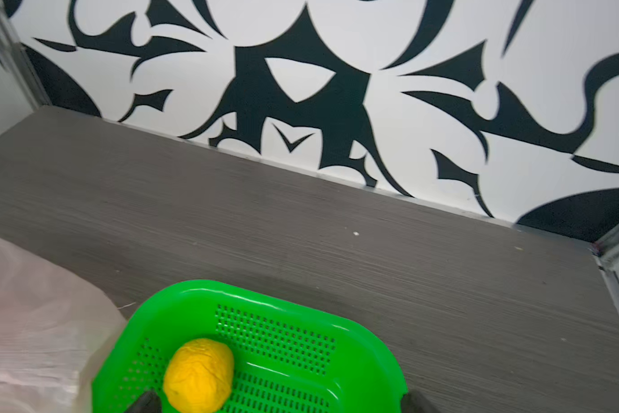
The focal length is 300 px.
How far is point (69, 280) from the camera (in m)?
0.26
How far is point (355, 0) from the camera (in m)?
0.42
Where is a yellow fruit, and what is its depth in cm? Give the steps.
Location: (198, 377)
Endpoints: (166, 369), (232, 386)
Apparent span = √((232 - 166)² + (386 - 369)²) = 68 px
Real span ≈ 6.6 cm
Distance from the camera = focal length × real span / apparent span = 300 × 6.6 / 68 = 29.1 cm
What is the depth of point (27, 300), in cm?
22.7
